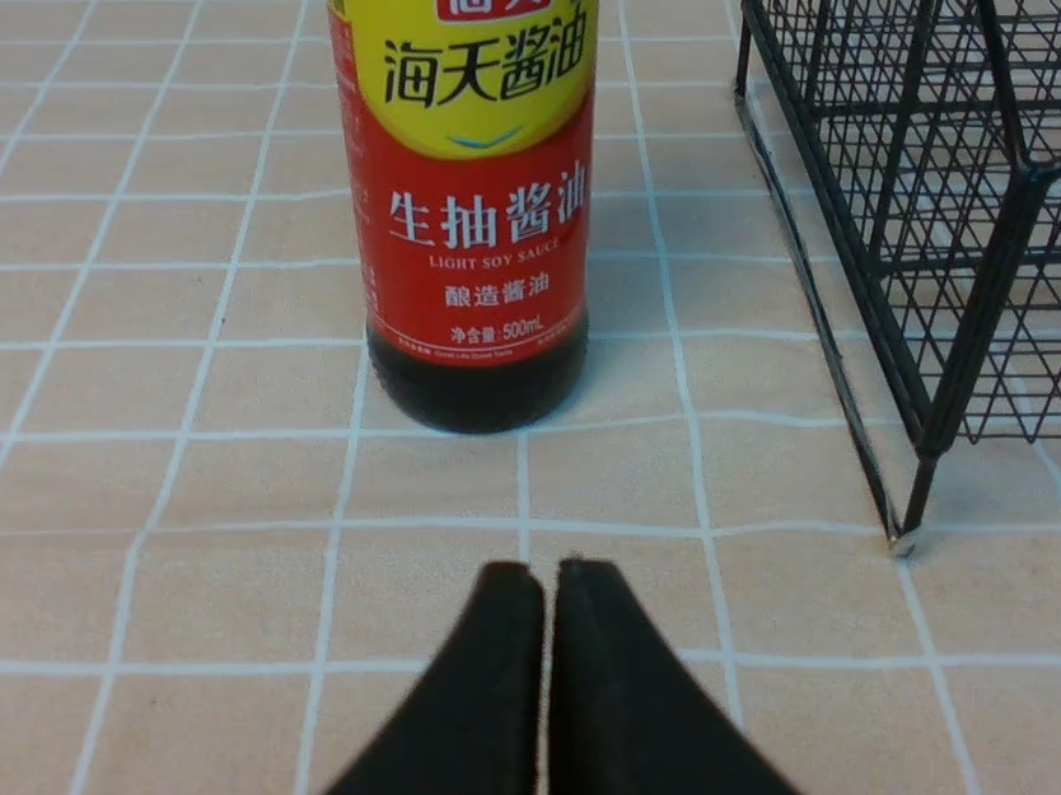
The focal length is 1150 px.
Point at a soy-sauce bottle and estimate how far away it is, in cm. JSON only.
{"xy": [473, 160], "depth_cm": 25.9}
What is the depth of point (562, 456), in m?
0.319
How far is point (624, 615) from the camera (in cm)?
10.1
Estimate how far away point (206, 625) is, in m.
0.276
